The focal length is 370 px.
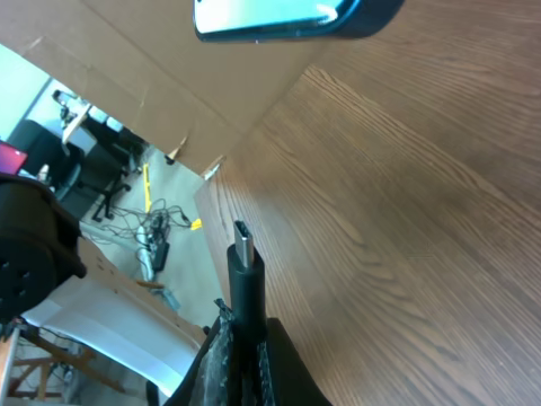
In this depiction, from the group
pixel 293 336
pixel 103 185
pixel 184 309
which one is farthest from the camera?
pixel 103 185

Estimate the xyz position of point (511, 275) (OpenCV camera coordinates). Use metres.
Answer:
(0.247, 0.075, 0.381)

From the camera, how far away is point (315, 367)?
0.480 metres

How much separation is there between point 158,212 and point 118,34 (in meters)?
1.954

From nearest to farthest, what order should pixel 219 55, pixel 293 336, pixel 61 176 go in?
pixel 293 336 < pixel 219 55 < pixel 61 176

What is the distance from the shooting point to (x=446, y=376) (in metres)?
0.378

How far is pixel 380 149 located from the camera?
1.895 ft

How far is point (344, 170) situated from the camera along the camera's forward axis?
608 mm

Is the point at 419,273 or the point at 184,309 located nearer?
the point at 419,273

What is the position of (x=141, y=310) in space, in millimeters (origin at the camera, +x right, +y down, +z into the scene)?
(-105, 87, 293)

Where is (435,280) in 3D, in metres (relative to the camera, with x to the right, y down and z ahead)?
(0.192, 0.090, 0.430)

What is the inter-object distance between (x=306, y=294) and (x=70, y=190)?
2647 mm

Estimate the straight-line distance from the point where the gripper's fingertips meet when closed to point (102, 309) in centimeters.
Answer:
21.4

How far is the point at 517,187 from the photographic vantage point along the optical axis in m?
0.416

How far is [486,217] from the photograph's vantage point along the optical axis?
0.424 meters

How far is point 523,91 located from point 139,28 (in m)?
0.607

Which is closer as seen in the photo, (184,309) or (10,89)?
(184,309)

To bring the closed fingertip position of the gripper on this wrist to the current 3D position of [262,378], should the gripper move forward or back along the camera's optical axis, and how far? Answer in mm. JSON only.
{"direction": "back", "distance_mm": 27}

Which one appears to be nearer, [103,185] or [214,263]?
[214,263]

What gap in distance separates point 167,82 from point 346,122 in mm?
354

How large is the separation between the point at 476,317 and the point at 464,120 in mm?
264

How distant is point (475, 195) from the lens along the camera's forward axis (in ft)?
1.457

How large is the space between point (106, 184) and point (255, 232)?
9.013 feet

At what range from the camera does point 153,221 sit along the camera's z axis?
2457mm

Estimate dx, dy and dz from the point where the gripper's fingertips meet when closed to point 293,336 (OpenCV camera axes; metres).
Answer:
(0.036, 0.156, 0.429)

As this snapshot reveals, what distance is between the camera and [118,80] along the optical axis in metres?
0.669

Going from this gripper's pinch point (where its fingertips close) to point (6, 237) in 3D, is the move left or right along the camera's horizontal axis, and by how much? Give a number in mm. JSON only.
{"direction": "left", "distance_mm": 150}
